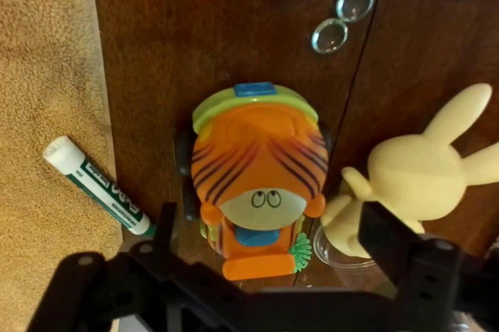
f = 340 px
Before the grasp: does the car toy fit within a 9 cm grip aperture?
yes
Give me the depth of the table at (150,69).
18.9 cm
